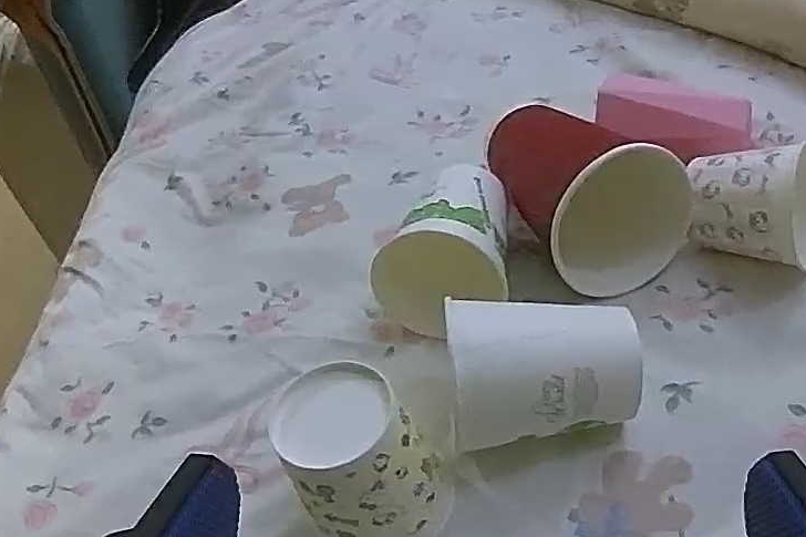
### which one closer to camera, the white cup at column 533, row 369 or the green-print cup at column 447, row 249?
white cup

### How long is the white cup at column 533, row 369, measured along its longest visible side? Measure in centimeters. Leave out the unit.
7.9

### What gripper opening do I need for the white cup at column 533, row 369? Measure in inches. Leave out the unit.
2.2

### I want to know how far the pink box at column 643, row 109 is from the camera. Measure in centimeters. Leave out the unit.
40.9

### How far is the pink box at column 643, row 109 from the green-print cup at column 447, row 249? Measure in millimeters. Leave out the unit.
166

